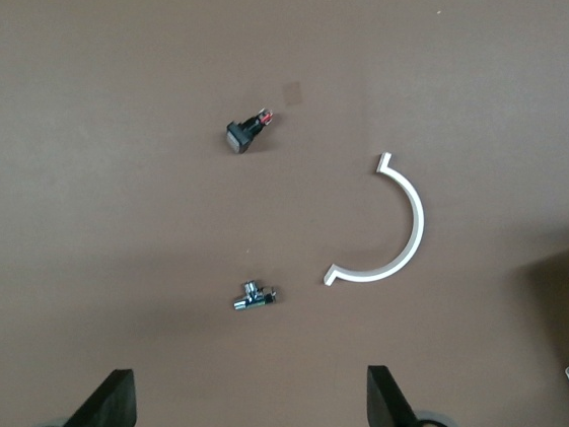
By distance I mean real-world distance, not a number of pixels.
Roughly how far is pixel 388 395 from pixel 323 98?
0.460 m

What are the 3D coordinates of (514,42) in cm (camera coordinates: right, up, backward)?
(29.9, 22.2, -51.9)

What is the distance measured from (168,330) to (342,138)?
368 millimetres

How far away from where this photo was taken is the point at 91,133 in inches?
21.41

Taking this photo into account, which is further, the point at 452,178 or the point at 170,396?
the point at 170,396

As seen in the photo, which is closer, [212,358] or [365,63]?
[365,63]

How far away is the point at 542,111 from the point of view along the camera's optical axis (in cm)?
52.5

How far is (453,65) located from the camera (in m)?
0.523

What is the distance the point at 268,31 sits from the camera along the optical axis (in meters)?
0.527

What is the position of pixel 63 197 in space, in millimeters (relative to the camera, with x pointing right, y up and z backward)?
(-315, 23, -553)

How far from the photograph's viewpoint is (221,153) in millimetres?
541

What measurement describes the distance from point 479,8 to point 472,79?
0.291 feet

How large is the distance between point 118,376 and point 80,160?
1.591 feet

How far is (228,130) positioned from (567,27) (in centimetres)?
45.3

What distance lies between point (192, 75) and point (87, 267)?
0.310 m

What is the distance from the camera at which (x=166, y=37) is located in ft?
1.741

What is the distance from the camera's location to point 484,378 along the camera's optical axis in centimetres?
55.7

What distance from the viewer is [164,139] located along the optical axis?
1.778 feet

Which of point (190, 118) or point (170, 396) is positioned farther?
point (170, 396)

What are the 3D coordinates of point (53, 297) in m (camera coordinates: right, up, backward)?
(-0.341, -0.124, -0.566)

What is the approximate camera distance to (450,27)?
20.47 inches
